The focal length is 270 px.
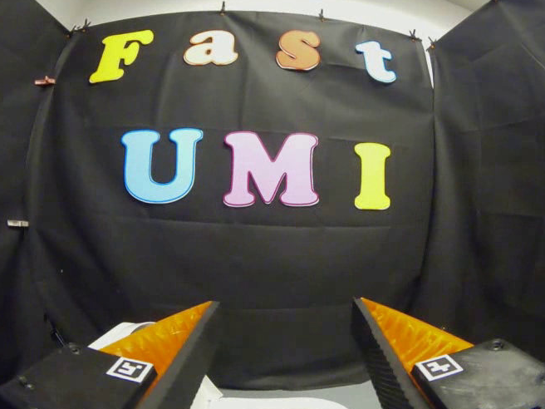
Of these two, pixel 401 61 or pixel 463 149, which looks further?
pixel 401 61

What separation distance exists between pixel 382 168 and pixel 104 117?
120.5 cm

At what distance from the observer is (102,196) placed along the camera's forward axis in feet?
3.008

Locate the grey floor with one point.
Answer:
(370, 398)

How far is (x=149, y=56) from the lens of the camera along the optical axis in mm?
966

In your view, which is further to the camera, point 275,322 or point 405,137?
point 405,137

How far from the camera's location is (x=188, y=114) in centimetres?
97.8

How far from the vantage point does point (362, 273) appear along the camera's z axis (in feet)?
3.396

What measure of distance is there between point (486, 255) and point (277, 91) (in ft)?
3.727

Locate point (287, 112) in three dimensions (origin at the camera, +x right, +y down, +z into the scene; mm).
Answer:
(58, -420, 1029)

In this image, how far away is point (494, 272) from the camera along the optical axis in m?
0.736

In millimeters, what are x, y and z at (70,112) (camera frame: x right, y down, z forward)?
(-929, -457, 909)

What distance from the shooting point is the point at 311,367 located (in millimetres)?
1019

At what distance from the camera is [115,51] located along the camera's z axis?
3.095ft

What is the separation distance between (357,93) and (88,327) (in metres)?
1.749

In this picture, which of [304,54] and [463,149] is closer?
[463,149]

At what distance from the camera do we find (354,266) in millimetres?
1030

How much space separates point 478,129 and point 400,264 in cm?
75.3
